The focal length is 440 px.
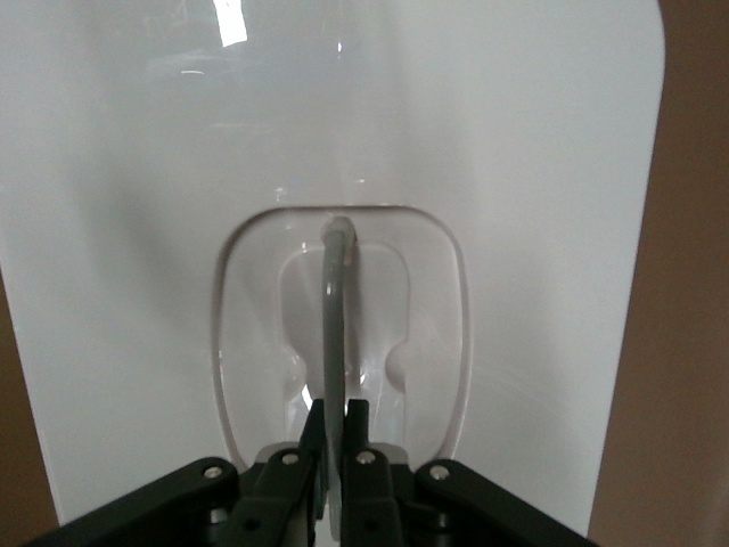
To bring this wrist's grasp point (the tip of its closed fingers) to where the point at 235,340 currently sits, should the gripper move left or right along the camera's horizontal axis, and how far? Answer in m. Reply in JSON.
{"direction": "left", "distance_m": 0.055}

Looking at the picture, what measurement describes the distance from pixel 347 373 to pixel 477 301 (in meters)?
0.072

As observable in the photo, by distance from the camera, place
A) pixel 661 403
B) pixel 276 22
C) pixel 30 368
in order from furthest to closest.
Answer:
pixel 661 403, pixel 30 368, pixel 276 22

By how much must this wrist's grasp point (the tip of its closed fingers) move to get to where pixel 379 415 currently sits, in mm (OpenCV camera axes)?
(16, 6, 55)

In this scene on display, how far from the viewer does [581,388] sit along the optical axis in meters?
0.219

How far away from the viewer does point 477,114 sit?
18.8cm

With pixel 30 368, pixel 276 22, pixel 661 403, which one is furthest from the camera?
pixel 661 403

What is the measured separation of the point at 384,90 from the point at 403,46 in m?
0.018

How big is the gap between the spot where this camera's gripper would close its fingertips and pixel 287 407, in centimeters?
6.0

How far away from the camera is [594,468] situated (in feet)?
0.748

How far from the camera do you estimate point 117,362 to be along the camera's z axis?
0.214 m

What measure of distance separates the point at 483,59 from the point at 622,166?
3.11 inches

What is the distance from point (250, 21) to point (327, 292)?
4.51 inches

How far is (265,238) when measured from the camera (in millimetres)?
207

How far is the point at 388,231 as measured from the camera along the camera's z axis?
0.210 m

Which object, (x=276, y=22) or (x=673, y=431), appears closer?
(x=276, y=22)

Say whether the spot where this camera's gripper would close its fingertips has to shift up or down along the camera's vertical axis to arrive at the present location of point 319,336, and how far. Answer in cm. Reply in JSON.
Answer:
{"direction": "up", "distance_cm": 3.5}

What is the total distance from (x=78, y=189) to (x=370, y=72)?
13.6 cm

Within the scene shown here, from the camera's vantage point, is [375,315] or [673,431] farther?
[673,431]

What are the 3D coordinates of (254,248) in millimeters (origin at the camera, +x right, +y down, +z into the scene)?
(-53, -14, 208)

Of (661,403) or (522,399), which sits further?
(661,403)

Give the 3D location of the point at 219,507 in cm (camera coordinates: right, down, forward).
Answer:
(-3.6, 5.6, 10.7)

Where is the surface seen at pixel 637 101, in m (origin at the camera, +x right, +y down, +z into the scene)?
(0.116, -0.076, 0.189)

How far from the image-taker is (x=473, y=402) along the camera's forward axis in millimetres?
225

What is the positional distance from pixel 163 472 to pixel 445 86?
226mm

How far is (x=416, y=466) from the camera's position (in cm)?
22.2

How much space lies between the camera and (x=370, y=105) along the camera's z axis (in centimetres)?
18.9
